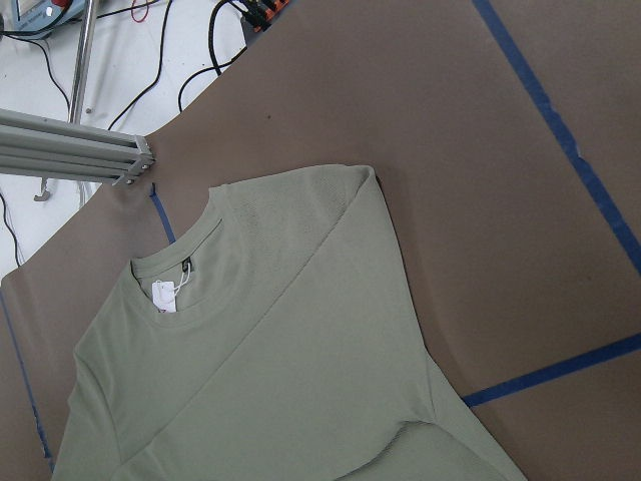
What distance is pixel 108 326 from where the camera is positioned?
0.613 m

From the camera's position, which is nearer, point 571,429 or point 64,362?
point 571,429

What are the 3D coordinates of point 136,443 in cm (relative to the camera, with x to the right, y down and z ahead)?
(-23.5, 26.0, 58.8)

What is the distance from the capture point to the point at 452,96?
382 mm

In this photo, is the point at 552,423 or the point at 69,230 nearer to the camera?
the point at 552,423

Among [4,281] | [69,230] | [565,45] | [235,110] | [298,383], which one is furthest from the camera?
[4,281]

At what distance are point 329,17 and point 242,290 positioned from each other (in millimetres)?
285

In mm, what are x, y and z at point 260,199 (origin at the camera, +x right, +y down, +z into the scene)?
(-63, -41, 480)

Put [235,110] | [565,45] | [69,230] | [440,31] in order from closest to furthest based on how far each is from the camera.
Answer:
[565,45] < [440,31] < [235,110] < [69,230]

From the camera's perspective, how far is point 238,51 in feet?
2.009

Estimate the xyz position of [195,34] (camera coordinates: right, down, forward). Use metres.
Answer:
(-0.180, -0.292, 0.662)

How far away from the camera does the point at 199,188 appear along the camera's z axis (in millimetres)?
525

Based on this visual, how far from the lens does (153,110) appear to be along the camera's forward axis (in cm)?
71.0

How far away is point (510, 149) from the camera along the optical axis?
0.360 metres

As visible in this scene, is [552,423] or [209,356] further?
[209,356]

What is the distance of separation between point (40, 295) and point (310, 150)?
0.506 meters

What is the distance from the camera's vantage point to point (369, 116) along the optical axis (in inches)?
16.51

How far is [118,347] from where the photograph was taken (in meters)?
0.604

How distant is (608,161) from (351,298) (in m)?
0.230

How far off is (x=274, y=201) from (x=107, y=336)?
323mm

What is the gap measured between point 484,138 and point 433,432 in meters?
0.245

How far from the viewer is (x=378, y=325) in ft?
1.353

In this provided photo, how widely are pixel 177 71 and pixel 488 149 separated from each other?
49.9cm
